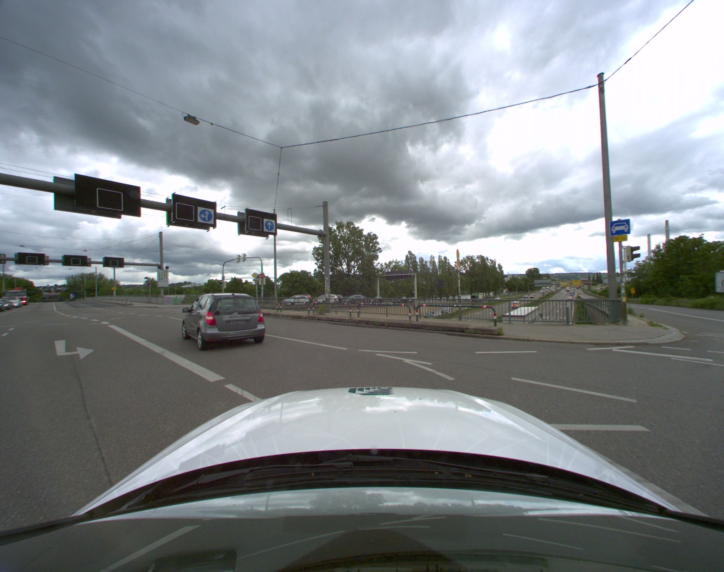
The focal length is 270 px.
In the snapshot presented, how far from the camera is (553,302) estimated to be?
427 inches

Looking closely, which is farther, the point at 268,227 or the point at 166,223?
the point at 268,227

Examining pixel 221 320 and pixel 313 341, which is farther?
pixel 313 341

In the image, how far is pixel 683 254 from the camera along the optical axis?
46819mm

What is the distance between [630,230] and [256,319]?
1411cm

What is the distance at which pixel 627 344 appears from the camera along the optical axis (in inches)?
287

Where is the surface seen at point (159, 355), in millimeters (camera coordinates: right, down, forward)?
(-5320, 1811, 6943)

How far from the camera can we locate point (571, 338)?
8.02 m

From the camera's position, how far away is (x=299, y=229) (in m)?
17.5

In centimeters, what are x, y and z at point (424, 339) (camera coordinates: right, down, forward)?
(183, 173, 860)

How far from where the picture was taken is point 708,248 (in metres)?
43.7

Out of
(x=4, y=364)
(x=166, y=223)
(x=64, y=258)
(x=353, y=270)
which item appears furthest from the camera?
(x=353, y=270)

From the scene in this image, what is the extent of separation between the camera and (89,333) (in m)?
12.0

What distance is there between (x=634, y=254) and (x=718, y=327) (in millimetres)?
4800

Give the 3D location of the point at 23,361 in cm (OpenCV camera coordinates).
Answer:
(-885, 196, 696)

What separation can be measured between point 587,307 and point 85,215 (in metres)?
20.1

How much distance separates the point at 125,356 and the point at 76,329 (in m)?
10.5

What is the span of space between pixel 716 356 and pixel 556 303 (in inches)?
196

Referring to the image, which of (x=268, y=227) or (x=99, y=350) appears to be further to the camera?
(x=268, y=227)

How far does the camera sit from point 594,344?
7.37 metres

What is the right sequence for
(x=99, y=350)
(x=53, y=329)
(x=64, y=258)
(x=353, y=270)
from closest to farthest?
(x=99, y=350)
(x=53, y=329)
(x=64, y=258)
(x=353, y=270)

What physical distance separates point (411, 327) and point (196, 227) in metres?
11.0

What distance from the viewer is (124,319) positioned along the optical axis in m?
19.0
